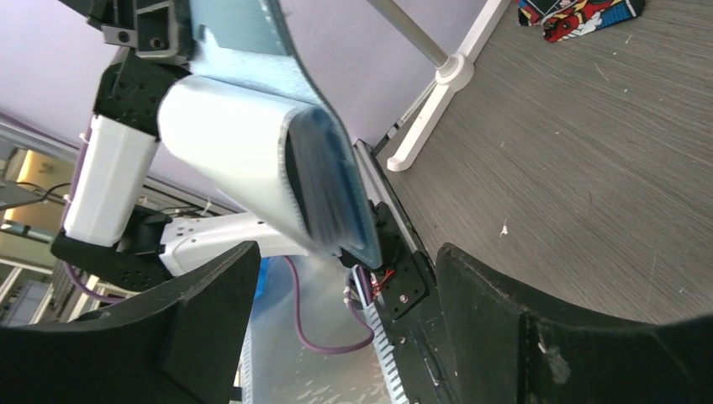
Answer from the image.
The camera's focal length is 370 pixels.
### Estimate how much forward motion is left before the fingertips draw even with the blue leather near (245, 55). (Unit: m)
That'd be 0.041 m.

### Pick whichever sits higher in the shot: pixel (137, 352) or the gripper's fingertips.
The gripper's fingertips are higher in the shot.

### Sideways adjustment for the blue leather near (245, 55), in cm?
My estimate is 3.4 cm to the left.

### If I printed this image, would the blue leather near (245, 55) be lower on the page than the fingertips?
No.

